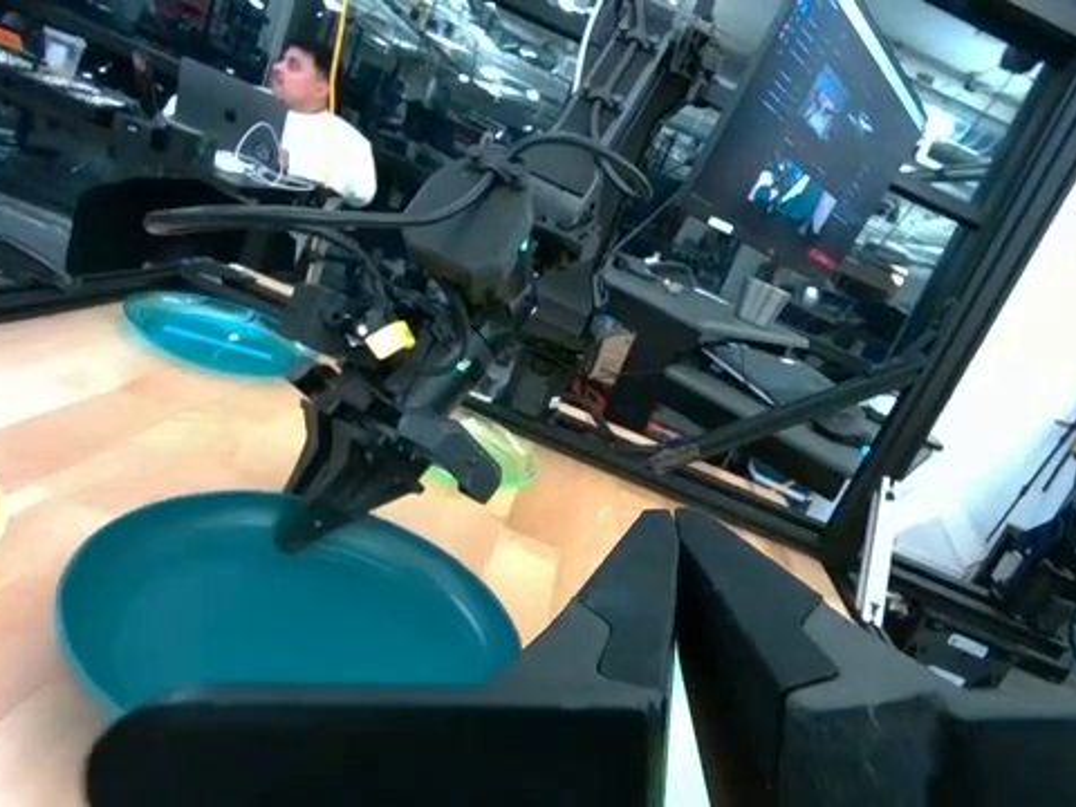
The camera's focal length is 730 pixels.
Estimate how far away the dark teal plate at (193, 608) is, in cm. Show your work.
Actual size ≈ 18.8 cm
Edge pixels: (60, 612), (475, 576)
Size in the image = √((475 − 60)² + (612 − 576)²) = 417 px
Distance from the camera = focal length × actual size ÷ size in the image = 730 × 18.8 ÷ 417 = 32.9 cm
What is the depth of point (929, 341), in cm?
70.8
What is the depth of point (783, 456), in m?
0.998
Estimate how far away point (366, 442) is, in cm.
38.5
